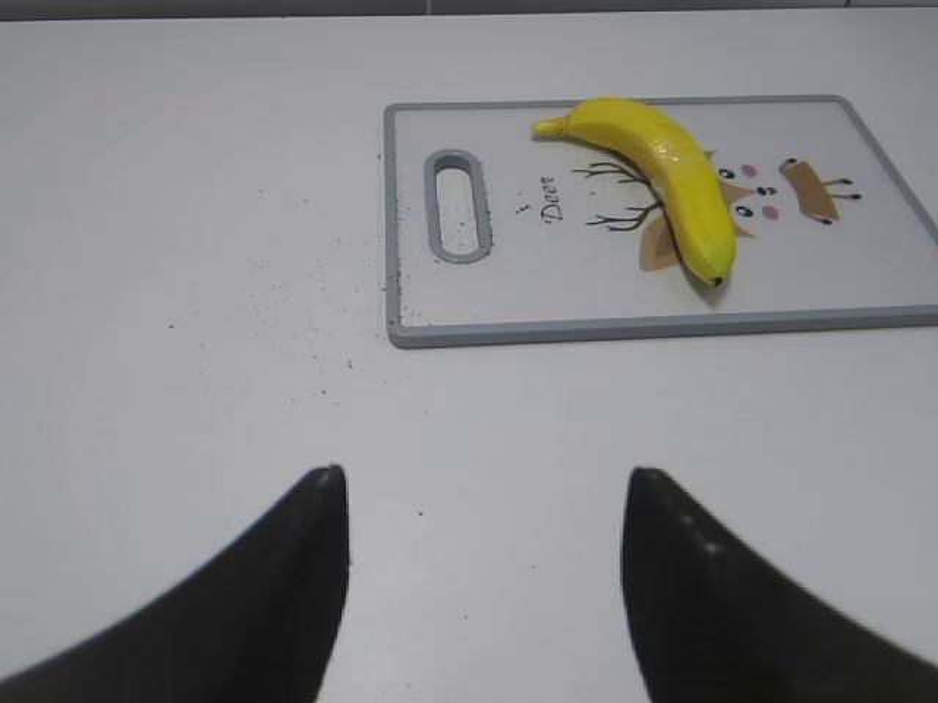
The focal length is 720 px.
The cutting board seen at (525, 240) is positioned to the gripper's right.
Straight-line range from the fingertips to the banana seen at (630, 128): 0.419 m.
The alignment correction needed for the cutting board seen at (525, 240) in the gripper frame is 0.030 m to the right and 0.035 m down.
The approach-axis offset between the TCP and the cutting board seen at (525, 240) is 0.352 m.
